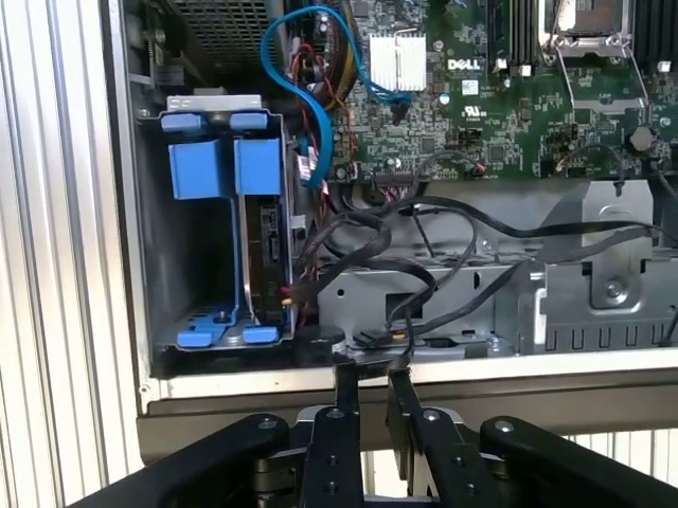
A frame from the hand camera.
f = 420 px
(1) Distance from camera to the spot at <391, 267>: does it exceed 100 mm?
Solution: yes
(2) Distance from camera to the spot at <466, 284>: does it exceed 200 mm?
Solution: yes
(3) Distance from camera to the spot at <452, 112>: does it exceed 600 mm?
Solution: no
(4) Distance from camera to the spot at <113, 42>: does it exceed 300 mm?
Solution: no
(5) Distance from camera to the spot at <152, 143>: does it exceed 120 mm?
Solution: yes
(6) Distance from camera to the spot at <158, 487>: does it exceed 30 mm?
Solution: yes
